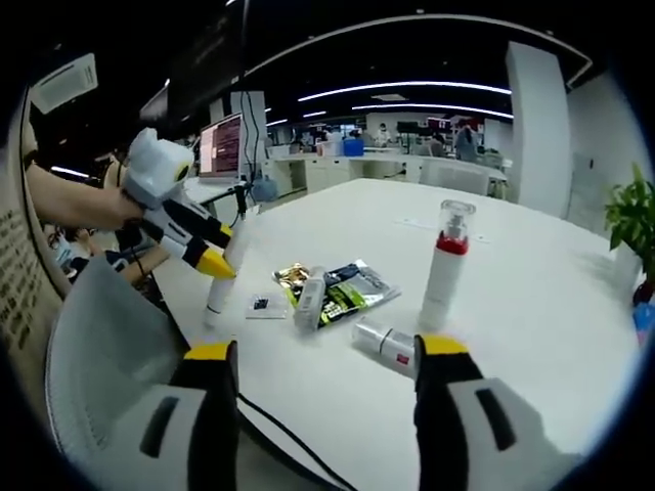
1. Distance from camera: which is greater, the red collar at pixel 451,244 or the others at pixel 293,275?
The others is the more distant one.
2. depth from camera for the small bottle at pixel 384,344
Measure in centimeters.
The depth is 21.7 centimeters.
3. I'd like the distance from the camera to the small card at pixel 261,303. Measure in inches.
The small card at pixel 261,303 sits about 12.9 inches away.
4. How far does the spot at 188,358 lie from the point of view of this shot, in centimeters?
The camera is 7.6 centimeters from the spot at 188,358.
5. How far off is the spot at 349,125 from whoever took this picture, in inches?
Close to 198.8 inches.
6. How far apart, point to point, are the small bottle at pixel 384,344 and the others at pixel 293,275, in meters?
It comes to 0.224 meters.
